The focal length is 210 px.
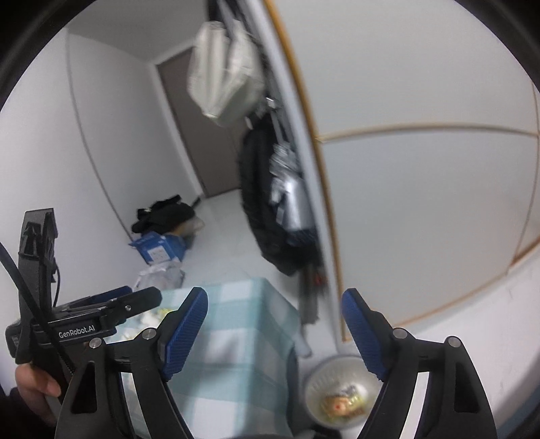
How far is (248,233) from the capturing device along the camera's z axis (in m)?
1.50

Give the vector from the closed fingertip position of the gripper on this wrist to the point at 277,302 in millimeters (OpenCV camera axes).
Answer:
(5, 121, 335)

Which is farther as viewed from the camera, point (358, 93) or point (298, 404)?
point (298, 404)

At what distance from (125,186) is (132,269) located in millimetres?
642

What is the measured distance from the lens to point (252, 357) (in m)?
0.29

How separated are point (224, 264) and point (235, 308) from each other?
909 mm

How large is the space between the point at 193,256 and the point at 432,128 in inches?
60.51

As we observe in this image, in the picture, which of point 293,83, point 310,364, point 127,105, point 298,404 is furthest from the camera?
point 127,105

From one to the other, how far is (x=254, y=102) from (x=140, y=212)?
143.0 centimetres

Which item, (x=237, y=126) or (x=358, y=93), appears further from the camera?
(x=237, y=126)

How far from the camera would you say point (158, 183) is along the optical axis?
174.7cm

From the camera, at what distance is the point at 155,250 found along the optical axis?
1.33m

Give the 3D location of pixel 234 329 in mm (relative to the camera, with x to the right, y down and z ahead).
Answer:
(-76, 174, 349)

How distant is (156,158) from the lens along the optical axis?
1.75 m

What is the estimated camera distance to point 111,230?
3.531 ft

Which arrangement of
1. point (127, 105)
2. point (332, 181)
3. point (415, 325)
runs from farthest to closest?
point (127, 105), point (415, 325), point (332, 181)

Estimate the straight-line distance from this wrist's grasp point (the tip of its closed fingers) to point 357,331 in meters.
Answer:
0.06

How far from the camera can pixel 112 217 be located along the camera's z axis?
1109mm

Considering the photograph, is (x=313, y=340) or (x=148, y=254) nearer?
(x=313, y=340)

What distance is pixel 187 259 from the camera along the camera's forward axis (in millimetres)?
1448

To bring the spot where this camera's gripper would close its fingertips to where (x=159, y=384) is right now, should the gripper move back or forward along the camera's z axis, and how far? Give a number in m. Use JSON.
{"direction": "back", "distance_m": 0.081}

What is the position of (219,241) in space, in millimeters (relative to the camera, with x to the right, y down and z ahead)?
(-424, 58, 1533)

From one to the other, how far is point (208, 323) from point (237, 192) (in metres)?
2.13

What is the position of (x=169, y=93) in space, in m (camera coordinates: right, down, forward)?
(-1.281, -1.691, 1.845)

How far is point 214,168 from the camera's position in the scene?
239.5cm

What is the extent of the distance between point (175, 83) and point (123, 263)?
82.88 inches

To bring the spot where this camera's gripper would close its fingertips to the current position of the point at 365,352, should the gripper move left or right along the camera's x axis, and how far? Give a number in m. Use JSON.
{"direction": "right", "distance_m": 0.040}
